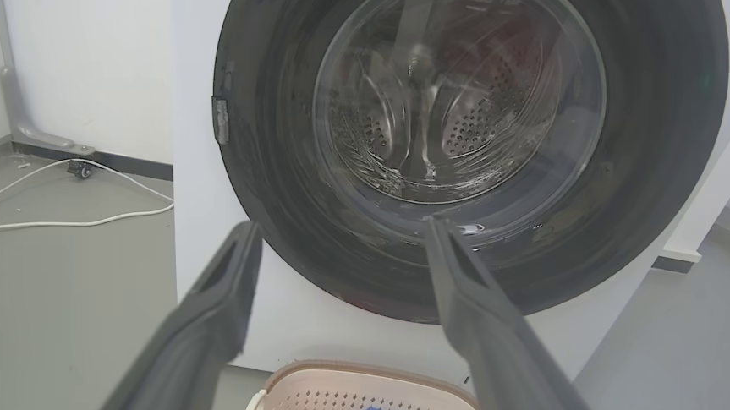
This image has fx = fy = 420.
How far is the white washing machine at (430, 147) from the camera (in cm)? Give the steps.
Physical span ≈ 56.5 cm
Edge pixels: (175, 147), (714, 147)
Apparent span = 714 - 175 = 539 px
Distance from the camera = focal length × physical span / apparent span = 420 × 56.5 / 539 = 44.0 cm
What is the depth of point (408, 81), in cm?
46.7
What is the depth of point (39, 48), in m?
1.019
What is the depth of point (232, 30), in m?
0.388
